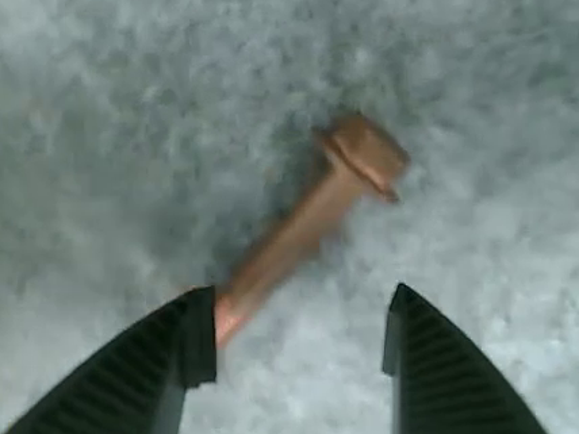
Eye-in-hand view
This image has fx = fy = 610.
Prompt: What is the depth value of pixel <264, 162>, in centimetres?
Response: 13.0 cm

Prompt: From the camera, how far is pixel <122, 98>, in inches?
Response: 4.8 in

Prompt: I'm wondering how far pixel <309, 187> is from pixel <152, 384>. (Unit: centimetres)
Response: 5.4 cm

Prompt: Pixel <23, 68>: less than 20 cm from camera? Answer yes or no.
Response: yes

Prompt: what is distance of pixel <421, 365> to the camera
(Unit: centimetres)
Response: 10.5 cm

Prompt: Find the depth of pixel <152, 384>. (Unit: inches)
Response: 4.0 in

